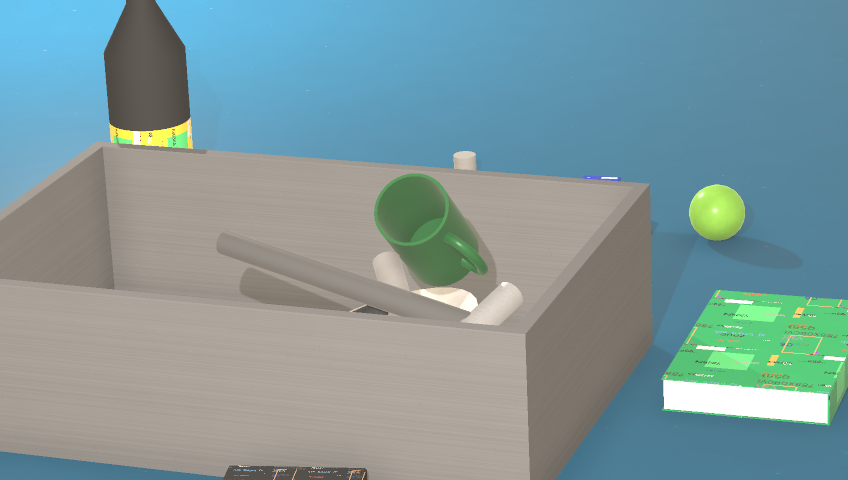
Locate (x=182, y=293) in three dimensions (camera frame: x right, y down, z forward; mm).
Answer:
(-254, 56, 3110)

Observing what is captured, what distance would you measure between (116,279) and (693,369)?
669mm

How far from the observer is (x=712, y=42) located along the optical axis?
392.6cm

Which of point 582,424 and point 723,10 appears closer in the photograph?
point 582,424

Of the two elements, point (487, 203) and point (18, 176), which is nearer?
point (487, 203)

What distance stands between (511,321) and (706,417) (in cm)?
28.4

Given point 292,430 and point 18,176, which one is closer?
point 292,430

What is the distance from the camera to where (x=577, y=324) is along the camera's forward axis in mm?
2698

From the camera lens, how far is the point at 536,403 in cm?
259.6

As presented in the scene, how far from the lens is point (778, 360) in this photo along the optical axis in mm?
2822

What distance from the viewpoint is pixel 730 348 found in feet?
9.367

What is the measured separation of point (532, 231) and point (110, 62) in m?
0.525

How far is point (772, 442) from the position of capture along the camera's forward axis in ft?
8.941

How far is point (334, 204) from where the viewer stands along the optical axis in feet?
9.880

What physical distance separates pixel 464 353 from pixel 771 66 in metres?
1.346

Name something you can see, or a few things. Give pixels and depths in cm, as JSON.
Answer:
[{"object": "book", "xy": [763, 359], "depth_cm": 282.6}, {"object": "mug", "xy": [427, 230], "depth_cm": 285.7}]

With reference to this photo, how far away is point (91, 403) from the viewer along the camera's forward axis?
2.726 meters

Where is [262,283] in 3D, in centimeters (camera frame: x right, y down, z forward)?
(-16.8, 4.5, 307.3)
